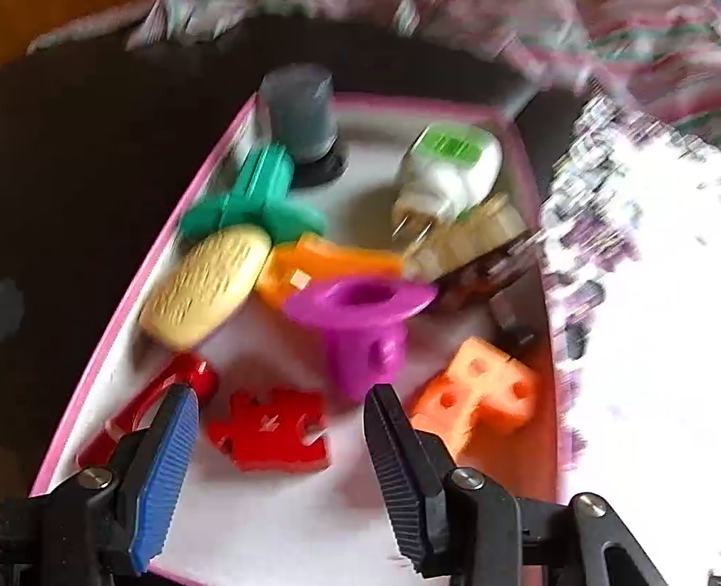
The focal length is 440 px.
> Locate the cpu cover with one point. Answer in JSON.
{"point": null}
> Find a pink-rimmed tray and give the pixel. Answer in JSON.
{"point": [147, 297]}
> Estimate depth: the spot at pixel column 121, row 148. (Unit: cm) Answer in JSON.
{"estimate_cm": 32.5}
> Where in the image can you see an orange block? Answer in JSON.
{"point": [478, 396]}
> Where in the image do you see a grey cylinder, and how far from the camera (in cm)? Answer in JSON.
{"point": [297, 112], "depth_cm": 24.5}
